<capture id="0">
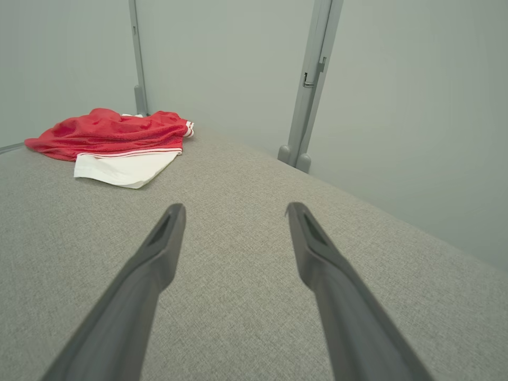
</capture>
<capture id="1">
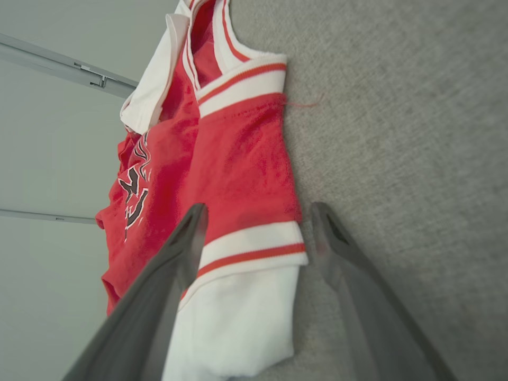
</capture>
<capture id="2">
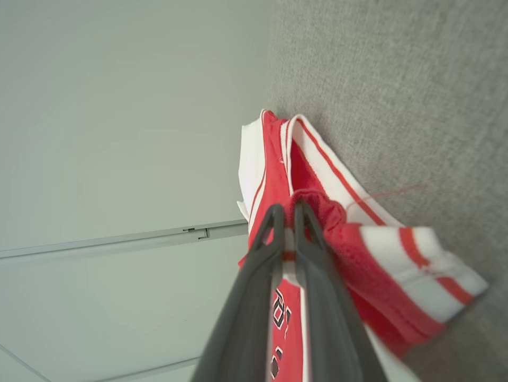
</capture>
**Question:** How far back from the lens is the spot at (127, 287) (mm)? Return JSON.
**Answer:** {"estimate_mm": 856}

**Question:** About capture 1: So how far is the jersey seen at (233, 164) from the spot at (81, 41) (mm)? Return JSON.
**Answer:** {"estimate_mm": 662}

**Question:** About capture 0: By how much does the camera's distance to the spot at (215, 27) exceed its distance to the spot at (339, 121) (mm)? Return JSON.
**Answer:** {"estimate_mm": 119}

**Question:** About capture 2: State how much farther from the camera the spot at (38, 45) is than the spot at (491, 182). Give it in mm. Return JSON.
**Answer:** {"estimate_mm": 378}

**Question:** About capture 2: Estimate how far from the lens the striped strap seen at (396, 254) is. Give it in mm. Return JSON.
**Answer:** {"estimate_mm": 77}

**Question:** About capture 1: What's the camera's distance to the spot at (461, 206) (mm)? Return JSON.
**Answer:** {"estimate_mm": 65}

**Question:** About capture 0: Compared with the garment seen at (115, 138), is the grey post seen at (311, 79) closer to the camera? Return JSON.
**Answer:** {"estimate": false}

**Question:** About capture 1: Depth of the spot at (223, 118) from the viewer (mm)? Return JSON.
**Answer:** {"estimate_mm": 120}

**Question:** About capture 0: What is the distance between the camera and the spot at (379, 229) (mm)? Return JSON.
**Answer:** {"estimate_mm": 330}

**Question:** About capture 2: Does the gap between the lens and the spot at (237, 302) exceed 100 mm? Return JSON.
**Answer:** {"estimate": false}

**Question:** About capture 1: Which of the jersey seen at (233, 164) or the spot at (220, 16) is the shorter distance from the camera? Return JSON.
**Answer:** {"estimate": "jersey seen at (233, 164)"}

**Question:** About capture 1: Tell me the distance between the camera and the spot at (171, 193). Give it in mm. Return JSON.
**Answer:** {"estimate_mm": 182}

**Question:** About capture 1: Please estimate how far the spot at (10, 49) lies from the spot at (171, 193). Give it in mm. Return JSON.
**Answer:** {"estimate_mm": 673}

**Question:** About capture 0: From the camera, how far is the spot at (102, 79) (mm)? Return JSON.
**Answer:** {"estimate_mm": 1058}

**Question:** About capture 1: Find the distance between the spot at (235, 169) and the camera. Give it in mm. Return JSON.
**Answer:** {"estimate_mm": 115}

